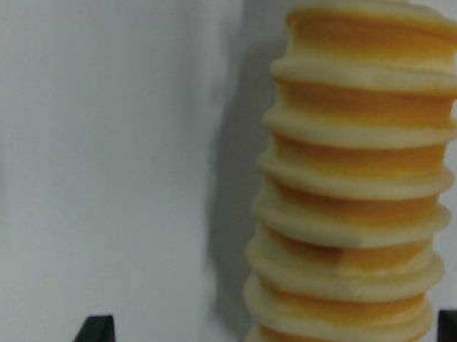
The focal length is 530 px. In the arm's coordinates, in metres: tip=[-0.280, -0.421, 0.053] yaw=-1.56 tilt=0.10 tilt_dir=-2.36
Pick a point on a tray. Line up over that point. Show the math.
Tray: pixel (70, 90)
Where the gripper would land: (265, 298)
Gap right in the image ≈ -0.066 m
Gap up in the image ≈ 0.068 m
Image right, in the arm's axes = (cos(yaw), sin(yaw)) = (cos(-1.56), sin(-1.56)) = (0.011, -1.000)
Image up, in the arm's axes = (-sin(yaw), cos(yaw)) = (1.000, 0.011)
Move = gap right × image right + gap up × image up = -0.066 × (0.011, -1.000) + 0.068 × (1.000, 0.011) = (0.067, 0.067) m
Goal = tip + move = (-0.280, -0.421) + (0.067, 0.067) = (-0.213, -0.354) m
Length of the move = √(0.067² + 0.067²) = 0.095 m
Already lined up (within 0.02 m)? 0.095 ≥ 0.02, so no
